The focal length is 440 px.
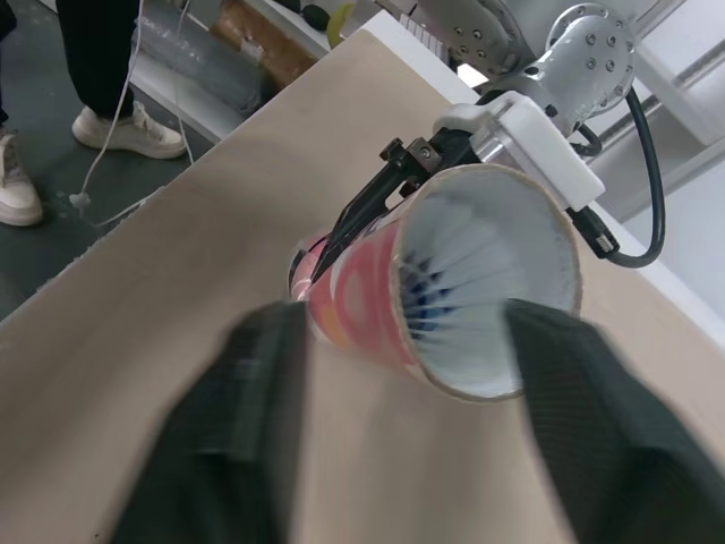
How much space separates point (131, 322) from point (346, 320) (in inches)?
4.11

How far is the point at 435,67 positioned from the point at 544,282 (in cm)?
54.1

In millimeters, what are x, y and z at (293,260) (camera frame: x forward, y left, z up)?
(263, 42, 9)

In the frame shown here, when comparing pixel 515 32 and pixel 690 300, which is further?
pixel 690 300

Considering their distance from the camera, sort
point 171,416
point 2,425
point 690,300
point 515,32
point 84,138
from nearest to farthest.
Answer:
point 171,416 < point 2,425 < point 515,32 < point 690,300 < point 84,138

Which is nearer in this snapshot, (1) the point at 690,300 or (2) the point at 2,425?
(2) the point at 2,425

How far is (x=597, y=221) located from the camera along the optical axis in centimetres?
19.0

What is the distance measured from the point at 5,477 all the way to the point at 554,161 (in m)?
0.224

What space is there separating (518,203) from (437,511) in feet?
0.576

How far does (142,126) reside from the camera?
3.895ft

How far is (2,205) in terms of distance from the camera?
35.71 inches

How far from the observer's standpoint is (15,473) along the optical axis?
0.146 metres

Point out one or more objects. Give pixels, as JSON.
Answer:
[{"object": "white feathered shuttlecock", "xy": [471, 266]}]

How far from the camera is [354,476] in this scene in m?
0.218

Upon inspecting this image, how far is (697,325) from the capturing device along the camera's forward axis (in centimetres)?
73.2

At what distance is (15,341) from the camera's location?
16.4 cm

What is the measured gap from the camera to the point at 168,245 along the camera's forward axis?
0.223 m

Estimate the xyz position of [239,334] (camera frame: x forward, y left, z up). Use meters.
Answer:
(0.079, 0.022, -0.011)
